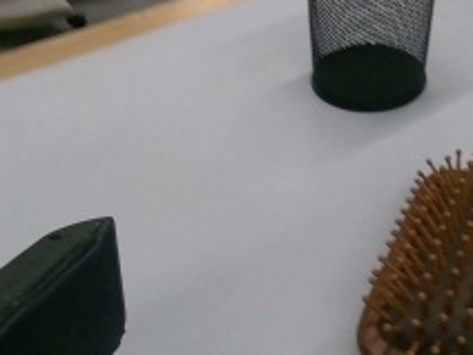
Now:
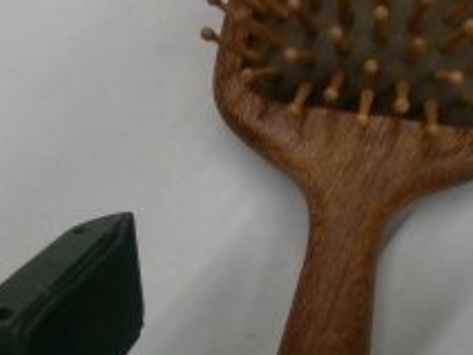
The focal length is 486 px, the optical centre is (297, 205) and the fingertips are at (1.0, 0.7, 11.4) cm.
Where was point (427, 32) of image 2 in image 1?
out of view
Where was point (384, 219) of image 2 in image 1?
out of view
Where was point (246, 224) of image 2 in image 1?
out of view
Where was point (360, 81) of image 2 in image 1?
[451, 348]
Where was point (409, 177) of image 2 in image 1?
out of view
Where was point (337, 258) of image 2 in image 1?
out of view
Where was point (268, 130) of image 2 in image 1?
out of view
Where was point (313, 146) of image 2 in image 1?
out of view
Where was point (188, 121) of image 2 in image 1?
[330, 348]
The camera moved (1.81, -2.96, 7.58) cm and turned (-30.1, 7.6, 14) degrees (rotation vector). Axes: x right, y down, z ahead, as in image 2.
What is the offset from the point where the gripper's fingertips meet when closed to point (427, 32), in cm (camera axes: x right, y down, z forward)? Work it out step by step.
In image 1: out of view, so can't triangulate
Depth by eye ≈ 10.5 cm
Right of the camera = (x - centre x) · depth / focal length = (427 - 297) · 10.5 / 486 = 2.8 cm
Down from the camera = (y - centre y) · depth / focal length = (32 - 205) · 10.5 / 486 = -3.7 cm
From the fingertips = (right, down, depth) - fingertips = (2.8, -3.7, 10.5) - (1.0, 0.7, 11.4) = (1.8, -4.4, -0.9) cm
Between the fingers? no
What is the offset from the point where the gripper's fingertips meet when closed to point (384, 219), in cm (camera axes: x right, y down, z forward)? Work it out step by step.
In image 1: out of view, so can't triangulate
Depth by eye ≈ 11.9 cm
Right of the camera = (x - centre x) · depth / focal length = (384 - 297) · 11.9 / 486 = 2.1 cm
Down from the camera = (y - centre y) · depth / focal length = (219 - 205) · 11.9 / 486 = 0.3 cm
From the fingertips = (right, down, depth) - fingertips = (2.1, 0.3, 11.9) - (1.0, 0.7, 11.4) = (1.1, -0.4, 0.5) cm
Between the fingers? maybe
